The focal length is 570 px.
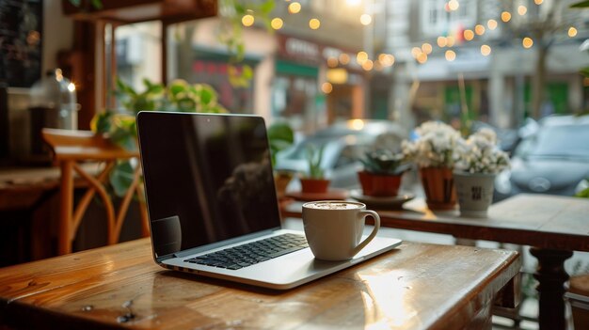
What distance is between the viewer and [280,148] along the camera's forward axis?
2.60 meters

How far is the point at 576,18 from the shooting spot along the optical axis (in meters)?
8.52

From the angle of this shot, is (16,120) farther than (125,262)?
Yes

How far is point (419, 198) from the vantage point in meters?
2.34

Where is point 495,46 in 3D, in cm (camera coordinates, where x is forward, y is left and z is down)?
(1398, -494, -291)

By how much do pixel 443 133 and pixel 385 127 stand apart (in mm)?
6075

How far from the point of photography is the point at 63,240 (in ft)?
6.20

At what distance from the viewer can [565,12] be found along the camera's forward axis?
10.2 metres

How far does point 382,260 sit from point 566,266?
3396mm

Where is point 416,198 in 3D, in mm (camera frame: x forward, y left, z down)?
(2275, -487, 135)

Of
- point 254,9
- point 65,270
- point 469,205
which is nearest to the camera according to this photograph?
point 65,270

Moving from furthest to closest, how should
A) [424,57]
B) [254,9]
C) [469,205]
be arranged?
1. [424,57]
2. [254,9]
3. [469,205]

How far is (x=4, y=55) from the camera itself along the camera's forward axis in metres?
2.78

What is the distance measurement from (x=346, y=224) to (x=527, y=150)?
18.1 ft

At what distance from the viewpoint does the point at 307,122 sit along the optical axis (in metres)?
13.5

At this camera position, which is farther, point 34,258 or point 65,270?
point 34,258

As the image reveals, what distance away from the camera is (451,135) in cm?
201

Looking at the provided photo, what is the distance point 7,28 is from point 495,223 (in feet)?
8.01

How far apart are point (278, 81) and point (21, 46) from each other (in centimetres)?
947

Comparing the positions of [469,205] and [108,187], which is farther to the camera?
[108,187]

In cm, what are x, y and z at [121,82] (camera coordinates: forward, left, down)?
(267, 81, -39)

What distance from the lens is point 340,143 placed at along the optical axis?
681 cm

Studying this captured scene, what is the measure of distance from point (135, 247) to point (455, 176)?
3.57 ft
